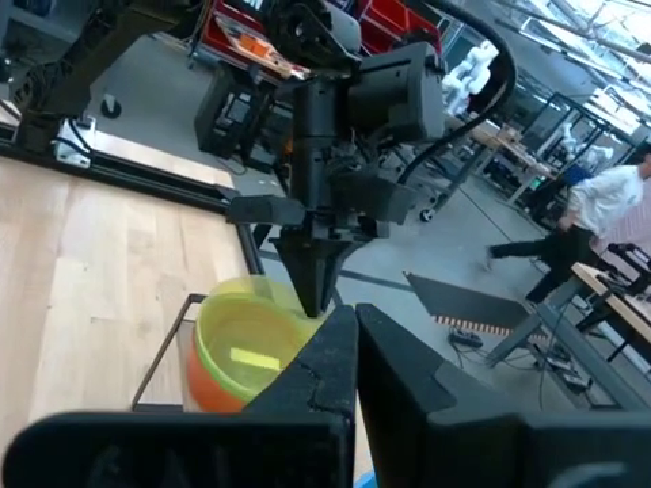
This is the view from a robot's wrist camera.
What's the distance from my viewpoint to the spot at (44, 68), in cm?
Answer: approximately 60.8 centimeters
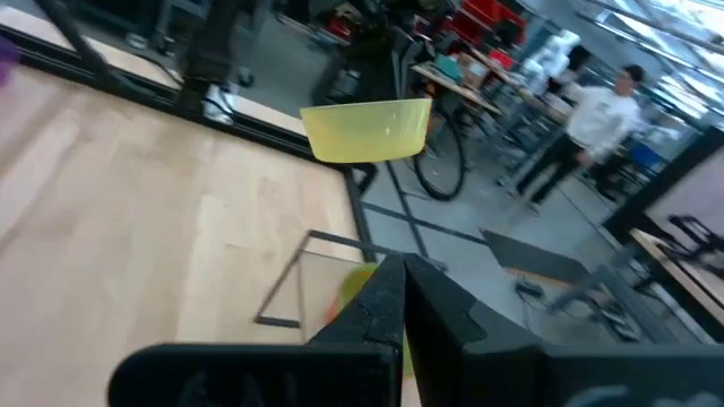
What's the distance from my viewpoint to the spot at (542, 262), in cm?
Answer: approximately 317.7 centimeters
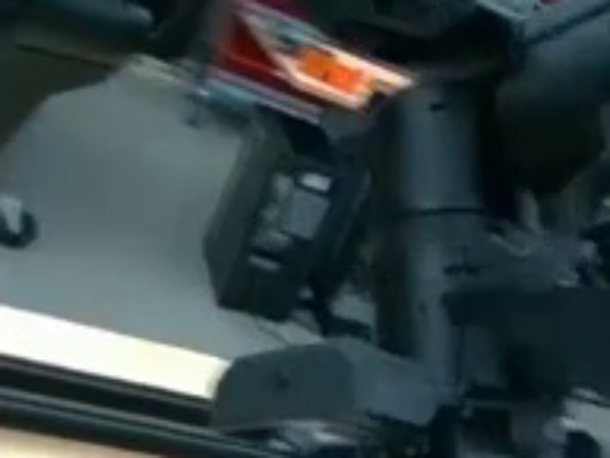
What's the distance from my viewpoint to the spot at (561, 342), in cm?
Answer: approximately 31.1 centimeters
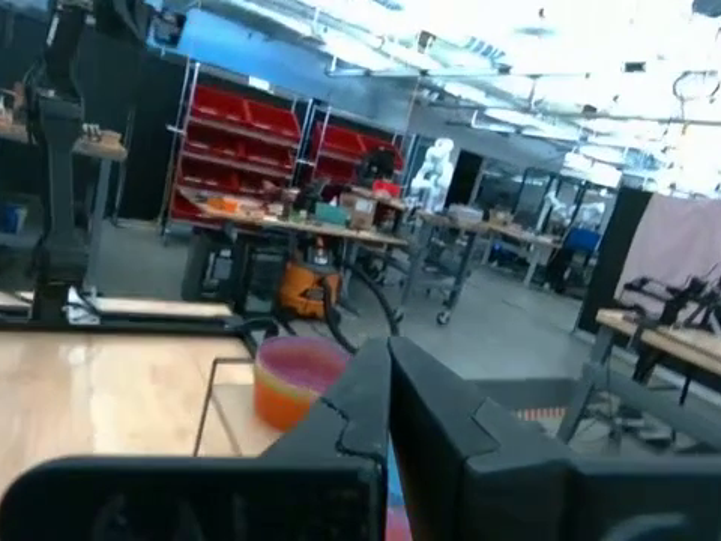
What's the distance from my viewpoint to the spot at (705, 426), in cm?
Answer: approximately 229.6 centimeters
